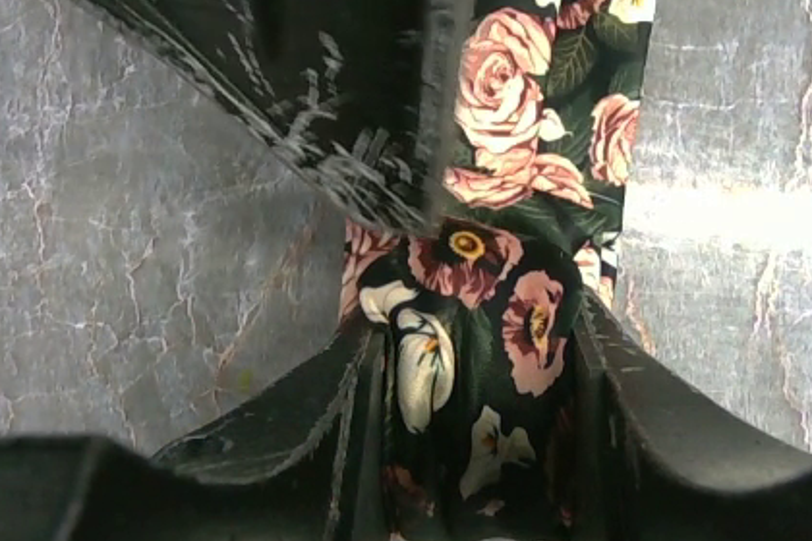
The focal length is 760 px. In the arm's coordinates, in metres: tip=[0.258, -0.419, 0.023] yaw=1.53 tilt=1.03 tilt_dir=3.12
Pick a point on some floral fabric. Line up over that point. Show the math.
Floral fabric: pixel (486, 410)
Spot straight below the gripper: (488, 304)
Offset right in the picture ≈ 0.001 m
Offset up in the picture ≈ -0.018 m
Picture right, in the arm's axes = (cos(yaw), sin(yaw)) = (cos(1.53), sin(1.53)) = (0.041, 0.999)
Picture up, in the arm's axes = (-sin(yaw), cos(yaw)) = (-0.999, 0.041)
Move = offset right × picture right + offset up × picture up = 0.001 × (0.041, 0.999) + (-0.018) × (-0.999, 0.041) = (0.018, 0.000) m
Target = tip + move = (0.258, -0.419) + (0.018, 0.000) = (0.276, -0.419) m
Length of the move = √(0.018² + 0.000²) = 0.018 m
Lined up to begin with (within 0.02 m)? 0.018 < 0.02, so yes
